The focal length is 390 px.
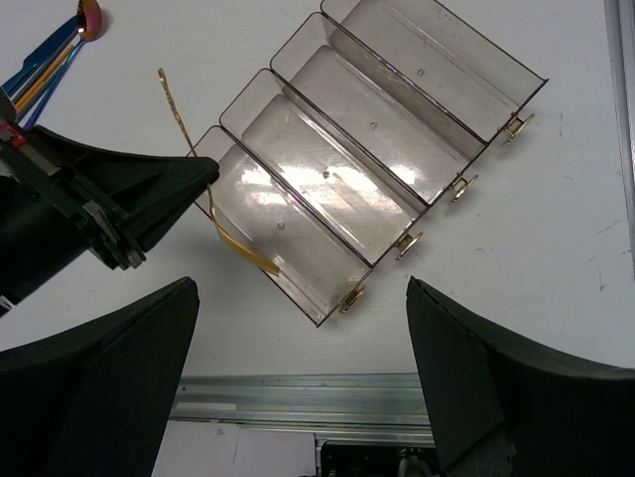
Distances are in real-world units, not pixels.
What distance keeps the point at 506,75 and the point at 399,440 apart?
408 mm

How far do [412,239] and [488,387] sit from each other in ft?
1.041

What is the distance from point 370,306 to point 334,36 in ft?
1.013

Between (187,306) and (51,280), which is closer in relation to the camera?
(187,306)

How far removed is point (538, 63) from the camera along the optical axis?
16.30 inches

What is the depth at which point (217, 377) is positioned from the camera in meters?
0.458

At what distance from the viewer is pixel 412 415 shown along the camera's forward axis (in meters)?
0.418

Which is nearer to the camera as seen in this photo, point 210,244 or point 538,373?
point 538,373

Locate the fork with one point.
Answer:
[243,251]

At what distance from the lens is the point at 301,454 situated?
0.430 m

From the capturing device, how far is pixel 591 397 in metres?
0.051

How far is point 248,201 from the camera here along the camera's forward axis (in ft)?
1.511

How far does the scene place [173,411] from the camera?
18.37 inches

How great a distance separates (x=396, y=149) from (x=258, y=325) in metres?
0.255

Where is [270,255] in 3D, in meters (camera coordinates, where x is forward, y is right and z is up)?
(0.452, -0.055, -0.014)

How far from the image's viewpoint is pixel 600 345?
1.291ft

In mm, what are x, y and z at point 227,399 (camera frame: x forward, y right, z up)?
(456, -106, -183)

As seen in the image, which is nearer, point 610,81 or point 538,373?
point 538,373
